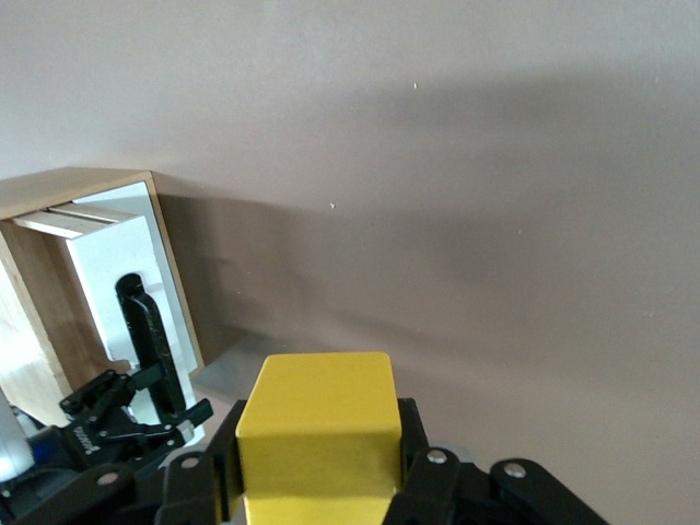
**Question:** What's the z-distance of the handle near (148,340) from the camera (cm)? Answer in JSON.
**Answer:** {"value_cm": 45.2}

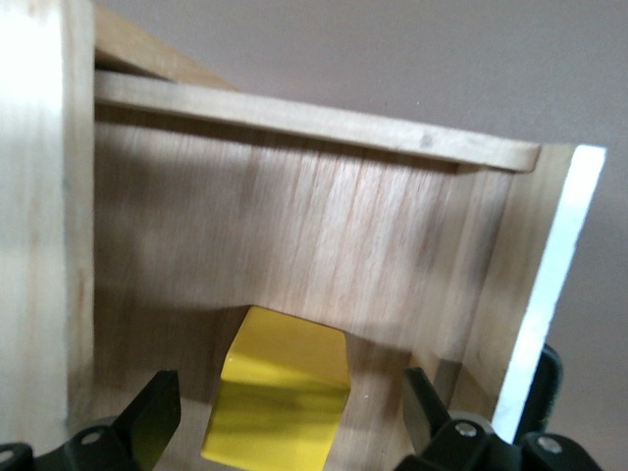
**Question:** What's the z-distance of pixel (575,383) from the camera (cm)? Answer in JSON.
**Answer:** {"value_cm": 31.5}

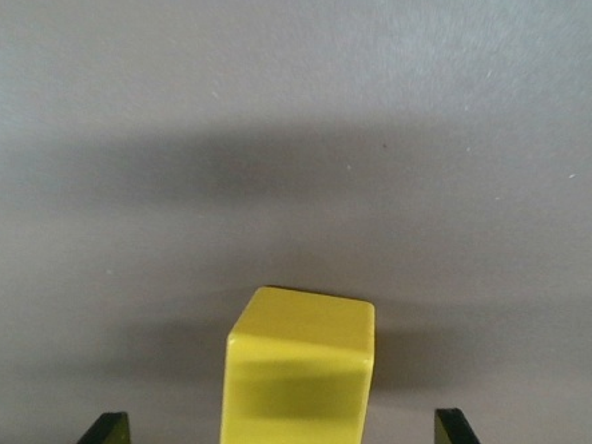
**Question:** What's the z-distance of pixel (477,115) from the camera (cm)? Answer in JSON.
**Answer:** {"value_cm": 18.8}

